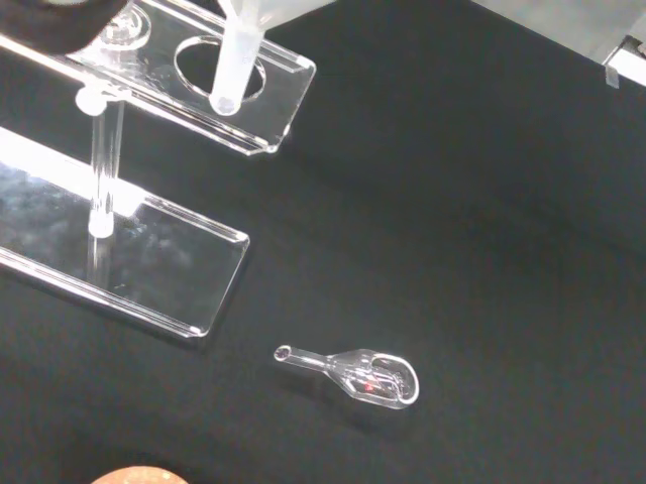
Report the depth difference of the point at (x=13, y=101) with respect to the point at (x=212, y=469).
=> It's 103 mm deeper.
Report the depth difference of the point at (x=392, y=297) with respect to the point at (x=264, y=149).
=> It's 206 mm deeper.
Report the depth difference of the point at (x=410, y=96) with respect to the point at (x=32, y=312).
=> It's 256 mm deeper.
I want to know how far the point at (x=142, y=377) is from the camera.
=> 400 mm.
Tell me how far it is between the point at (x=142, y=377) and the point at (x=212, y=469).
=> Roughly 74 mm in a straight line.
